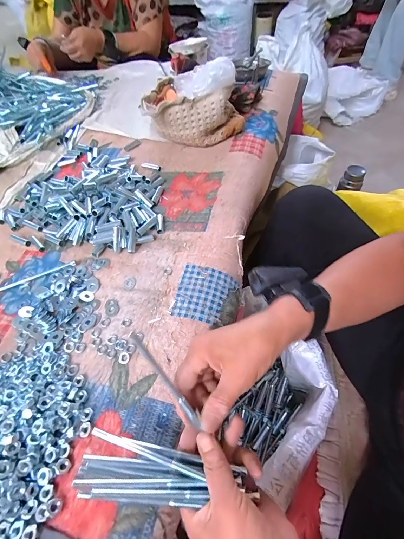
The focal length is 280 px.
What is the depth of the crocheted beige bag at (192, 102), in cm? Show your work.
Endpoints: (140, 106), (235, 70)
Actual size ≈ 21.8 cm
Size in the image = √((235 − 140)² + (106 − 70)²) = 102 px
Depth = focal length × actual size / size in the image = 280 × 21.8 / 102 = 59.8 cm
